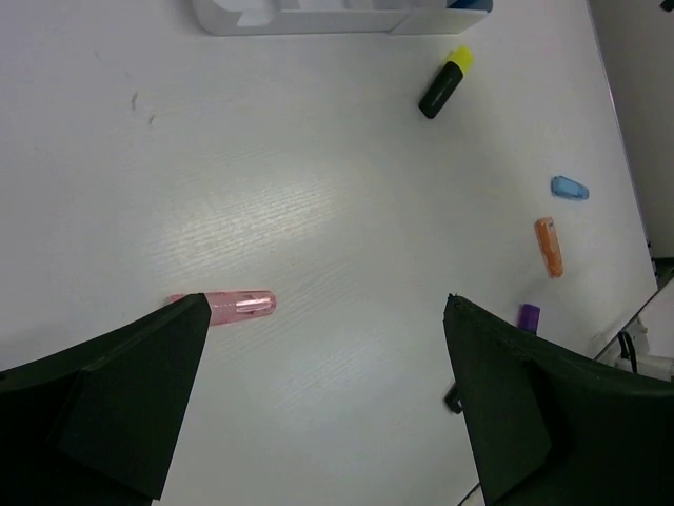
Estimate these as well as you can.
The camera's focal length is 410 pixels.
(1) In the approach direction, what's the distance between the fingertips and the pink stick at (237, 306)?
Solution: 0.096 m
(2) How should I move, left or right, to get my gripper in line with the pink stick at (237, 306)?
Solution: left
